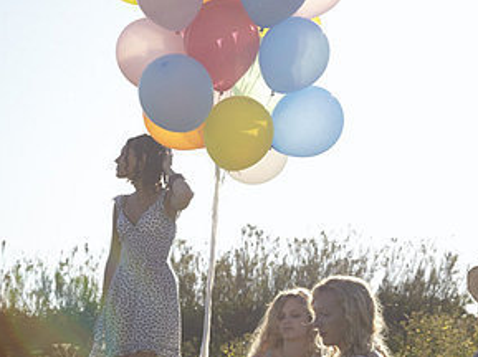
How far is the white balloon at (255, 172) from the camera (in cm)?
459.4
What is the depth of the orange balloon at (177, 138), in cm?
434.4
